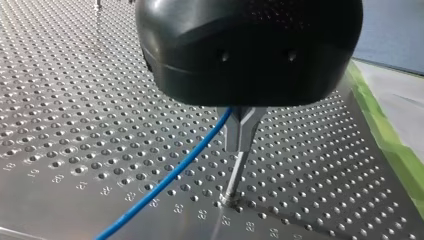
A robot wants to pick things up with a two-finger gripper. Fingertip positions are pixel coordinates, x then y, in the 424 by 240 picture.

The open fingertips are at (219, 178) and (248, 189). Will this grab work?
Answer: Yes

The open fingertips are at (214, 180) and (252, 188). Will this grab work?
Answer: Yes

